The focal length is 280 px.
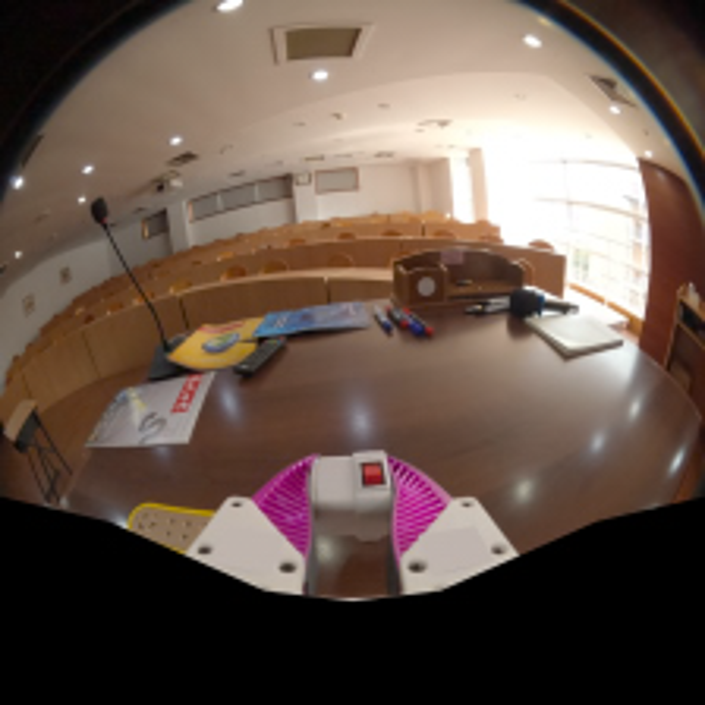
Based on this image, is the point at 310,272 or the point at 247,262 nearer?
the point at 310,272

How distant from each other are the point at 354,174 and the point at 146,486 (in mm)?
7423

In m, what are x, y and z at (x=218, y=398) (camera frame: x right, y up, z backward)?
(-0.234, -0.081, -0.437)

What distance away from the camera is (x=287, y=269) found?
3030mm

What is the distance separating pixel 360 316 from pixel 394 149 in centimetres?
547.8

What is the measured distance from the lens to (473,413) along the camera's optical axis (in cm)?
34.0

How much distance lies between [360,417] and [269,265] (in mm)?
3086

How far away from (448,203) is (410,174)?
137.4 cm

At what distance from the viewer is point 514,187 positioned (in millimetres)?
4072

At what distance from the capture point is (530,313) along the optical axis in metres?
0.604

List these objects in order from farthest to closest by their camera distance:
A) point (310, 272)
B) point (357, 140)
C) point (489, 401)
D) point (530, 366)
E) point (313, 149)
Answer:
point (313, 149) > point (357, 140) > point (310, 272) > point (530, 366) > point (489, 401)

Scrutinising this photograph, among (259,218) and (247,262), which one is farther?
(259,218)

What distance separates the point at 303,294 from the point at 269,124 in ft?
7.323

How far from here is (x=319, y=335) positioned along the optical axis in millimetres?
628

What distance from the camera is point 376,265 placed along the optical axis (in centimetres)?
309.8

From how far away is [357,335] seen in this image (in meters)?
0.606

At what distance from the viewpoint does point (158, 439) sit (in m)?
0.337

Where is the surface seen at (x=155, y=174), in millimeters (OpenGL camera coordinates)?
(-2813, 2520, -2451)

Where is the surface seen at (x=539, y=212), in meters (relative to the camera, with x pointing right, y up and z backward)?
(3.659, 2.723, -3.910)

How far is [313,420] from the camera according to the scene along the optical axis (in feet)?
1.211

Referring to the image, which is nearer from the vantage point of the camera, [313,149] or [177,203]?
[313,149]

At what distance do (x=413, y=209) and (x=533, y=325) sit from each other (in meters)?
7.126

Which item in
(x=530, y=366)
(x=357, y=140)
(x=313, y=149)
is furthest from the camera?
(x=313, y=149)
